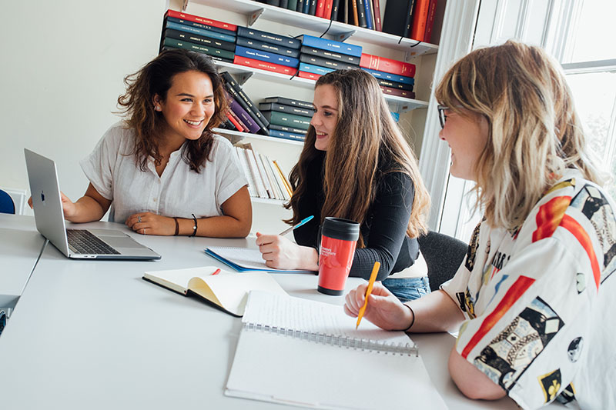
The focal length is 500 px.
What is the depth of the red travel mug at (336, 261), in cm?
109.9
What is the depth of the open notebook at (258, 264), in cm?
131.0
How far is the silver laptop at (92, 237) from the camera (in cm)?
120.7
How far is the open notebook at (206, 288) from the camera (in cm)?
99.7
